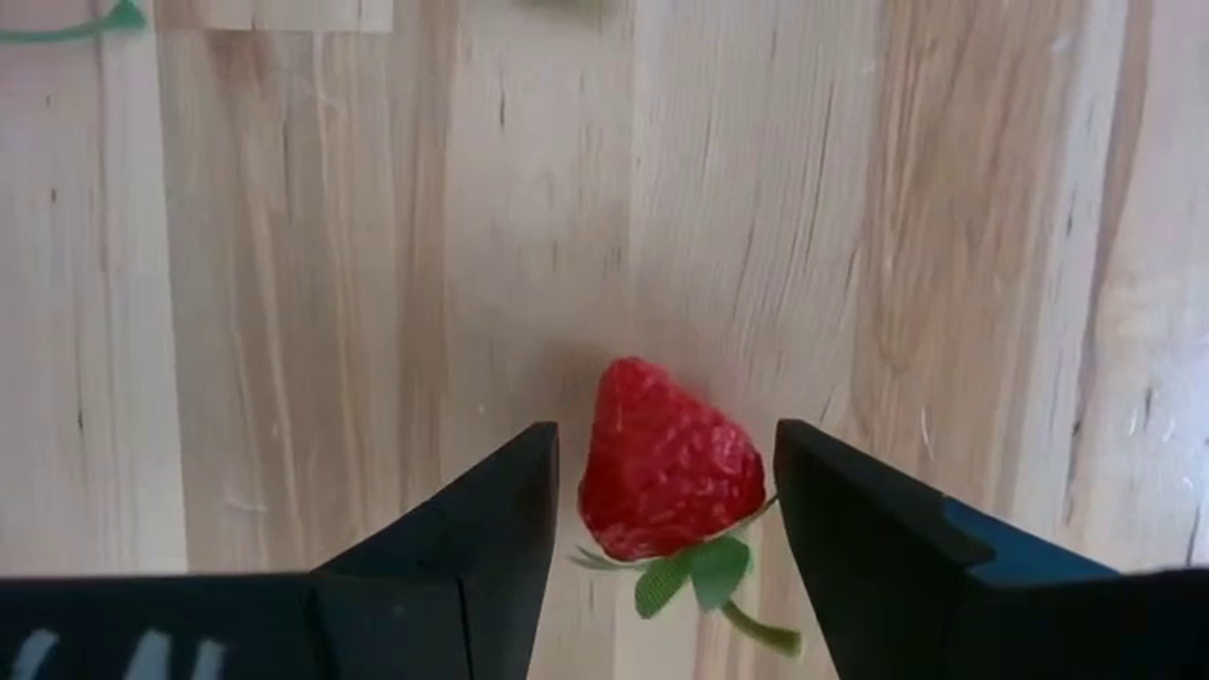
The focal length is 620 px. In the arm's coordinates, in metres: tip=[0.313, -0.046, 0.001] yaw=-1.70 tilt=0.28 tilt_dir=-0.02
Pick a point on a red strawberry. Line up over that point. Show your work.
Red strawberry: at (673, 478)
Going straight down, the gripper lands at: (674, 446)
Offset right in the picture ≈ -0.001 m
Offset up in the picture ≈ 0.000 m
Picture right, in the arm's axes = (cos(yaw), sin(yaw)) = (cos(-1.70), sin(-1.70)) = (-0.129, -0.992)
Picture up, in the arm's axes = (-sin(yaw), cos(yaw)) = (0.992, -0.129)
Move = offset right * picture right + offset up * picture up = -0.001 * (-0.129, -0.992) + 0.000 * (0.992, -0.129) = (0.000, 0.001) m
New position = tip + move = (0.313, -0.046) + (0.000, 0.001) = (0.313, -0.045) m
Distance to move = sqrt(0.000^2 + 0.001^2) = 0.001 m
Already lined up (within 0.02 m)? 0.001 < 0.02, so yes
